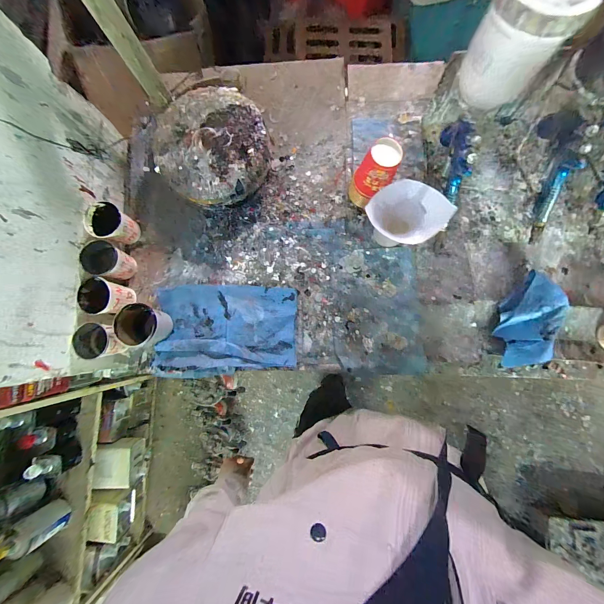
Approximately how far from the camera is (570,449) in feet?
4.113

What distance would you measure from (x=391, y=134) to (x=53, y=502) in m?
1.231

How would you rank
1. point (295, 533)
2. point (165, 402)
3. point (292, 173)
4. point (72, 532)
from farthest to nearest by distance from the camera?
point (165, 402) → point (72, 532) → point (292, 173) → point (295, 533)

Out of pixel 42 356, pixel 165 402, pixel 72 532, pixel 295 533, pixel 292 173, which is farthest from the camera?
pixel 165 402

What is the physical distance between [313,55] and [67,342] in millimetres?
923

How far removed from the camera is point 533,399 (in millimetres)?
1317

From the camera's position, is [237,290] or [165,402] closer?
[237,290]

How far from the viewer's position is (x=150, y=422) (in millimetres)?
1125

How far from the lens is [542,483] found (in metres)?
1.211

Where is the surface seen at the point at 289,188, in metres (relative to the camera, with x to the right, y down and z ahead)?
(-0.026, -0.235, 0.585)

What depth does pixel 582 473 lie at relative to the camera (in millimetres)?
1221

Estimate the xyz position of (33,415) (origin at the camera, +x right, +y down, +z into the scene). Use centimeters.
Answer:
(-66.2, 28.0, 69.5)

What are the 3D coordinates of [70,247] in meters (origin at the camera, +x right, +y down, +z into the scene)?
(-0.373, -0.088, 0.455)

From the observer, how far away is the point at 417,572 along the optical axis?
7.72 inches

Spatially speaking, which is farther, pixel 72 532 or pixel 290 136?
pixel 72 532

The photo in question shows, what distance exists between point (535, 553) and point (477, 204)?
0.542m

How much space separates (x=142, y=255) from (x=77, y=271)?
0.390 feet

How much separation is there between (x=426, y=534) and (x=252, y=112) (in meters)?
0.636

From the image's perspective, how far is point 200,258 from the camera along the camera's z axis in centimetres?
57.8

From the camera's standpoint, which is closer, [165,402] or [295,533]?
[295,533]

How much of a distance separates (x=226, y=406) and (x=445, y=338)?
1010mm

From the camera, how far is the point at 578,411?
1.281 metres

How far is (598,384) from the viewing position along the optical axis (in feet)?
4.245
